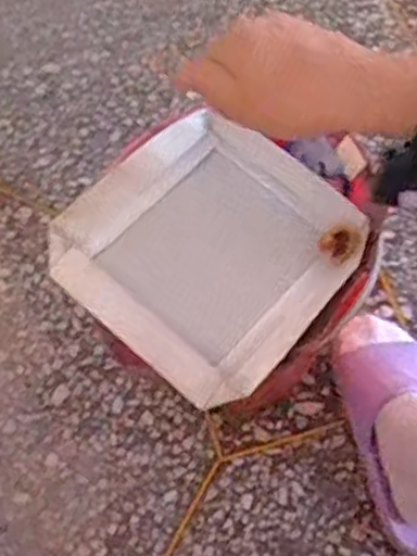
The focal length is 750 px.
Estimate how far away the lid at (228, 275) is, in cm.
64.0
